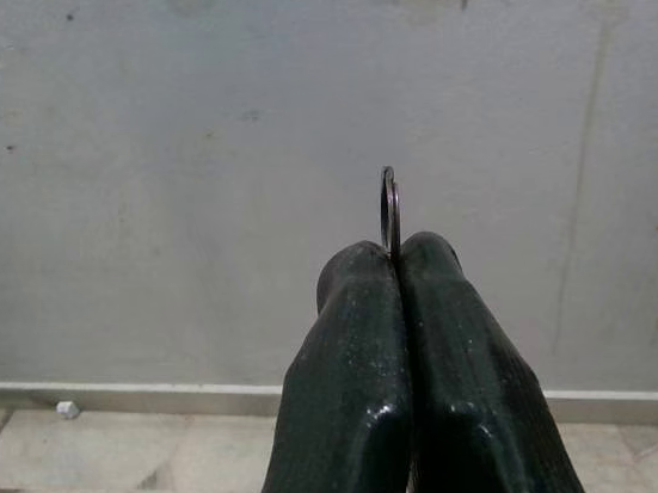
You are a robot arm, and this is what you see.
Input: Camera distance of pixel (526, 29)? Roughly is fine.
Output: ~23 inches
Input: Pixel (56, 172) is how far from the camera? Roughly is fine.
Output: ~31 inches
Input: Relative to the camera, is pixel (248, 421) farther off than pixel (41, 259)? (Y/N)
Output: Y
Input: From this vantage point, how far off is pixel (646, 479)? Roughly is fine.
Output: ~34 inches
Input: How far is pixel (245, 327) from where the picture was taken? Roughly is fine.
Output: ~36 inches
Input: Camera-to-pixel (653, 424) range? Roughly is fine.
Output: ~37 inches
